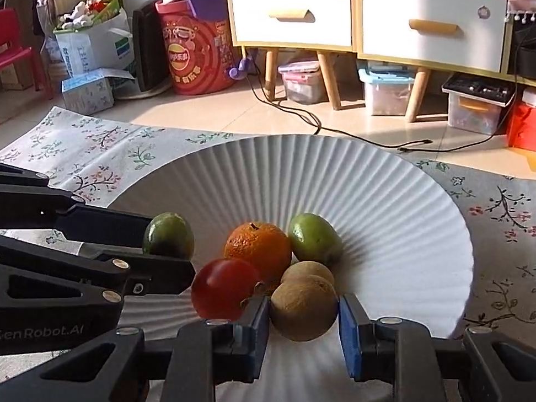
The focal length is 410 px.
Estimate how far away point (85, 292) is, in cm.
11.7
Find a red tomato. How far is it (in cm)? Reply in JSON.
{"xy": [223, 287], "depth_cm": 18.3}
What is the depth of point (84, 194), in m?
0.312
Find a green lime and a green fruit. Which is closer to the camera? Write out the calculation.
Green lime: pixel (167, 234), depth ≈ 18.7 cm
Green fruit: pixel (314, 237), depth ≈ 21.8 cm
Comparison: 18.7 < 21.8
Closer: green lime
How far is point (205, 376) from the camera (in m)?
0.072
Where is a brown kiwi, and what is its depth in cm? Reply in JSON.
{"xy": [303, 314], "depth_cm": 14.0}
